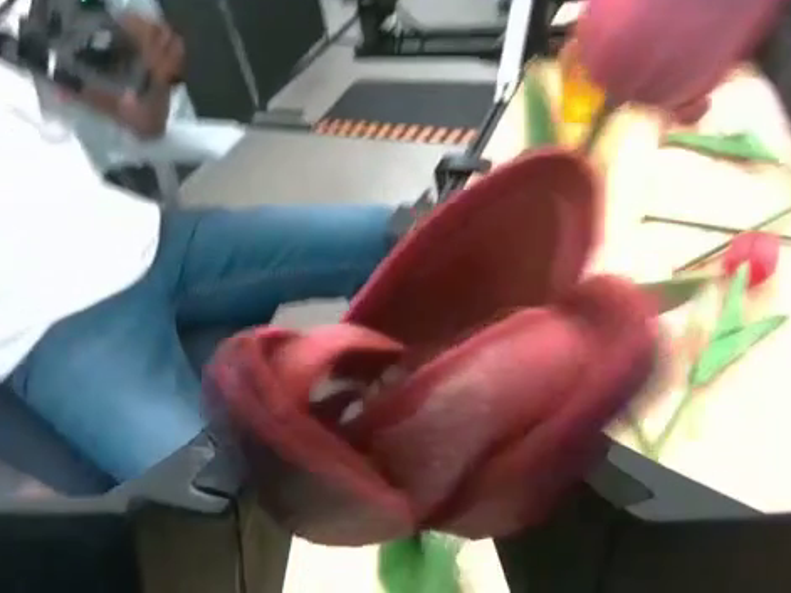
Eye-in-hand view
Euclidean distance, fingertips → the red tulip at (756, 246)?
The fingertips are 0.439 meters from the red tulip at (756, 246).
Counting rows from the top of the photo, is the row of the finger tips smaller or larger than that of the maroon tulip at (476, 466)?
The row number is smaller for the finger tips.
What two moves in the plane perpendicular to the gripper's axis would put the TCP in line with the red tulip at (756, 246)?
The alignment correction needed for the red tulip at (756, 246) in gripper coordinates is 0.311 meters right and 0.056 meters down.
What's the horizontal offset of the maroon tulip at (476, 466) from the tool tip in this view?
From here, 0.006 meters right.
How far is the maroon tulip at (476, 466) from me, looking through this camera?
I'd estimate 0.066 meters.
